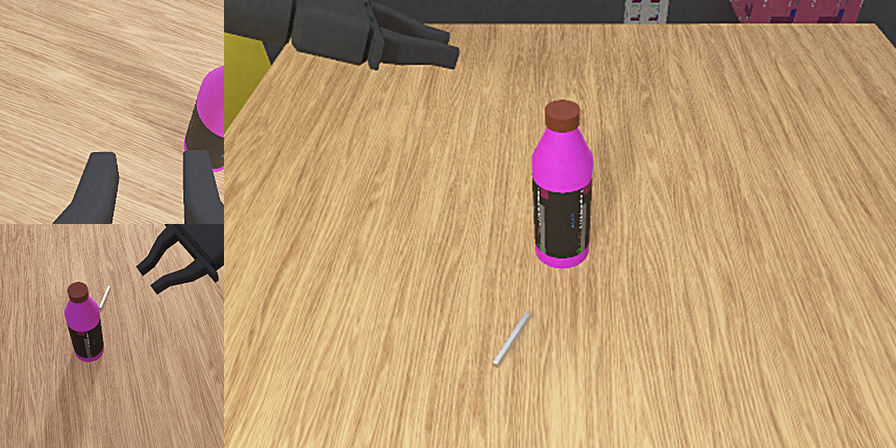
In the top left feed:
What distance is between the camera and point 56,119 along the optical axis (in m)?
0.368

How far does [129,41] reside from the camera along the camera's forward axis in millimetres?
401

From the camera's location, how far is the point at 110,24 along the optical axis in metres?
0.414

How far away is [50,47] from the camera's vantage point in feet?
1.337

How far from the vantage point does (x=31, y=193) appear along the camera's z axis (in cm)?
34.0

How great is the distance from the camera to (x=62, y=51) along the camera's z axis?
0.403 m
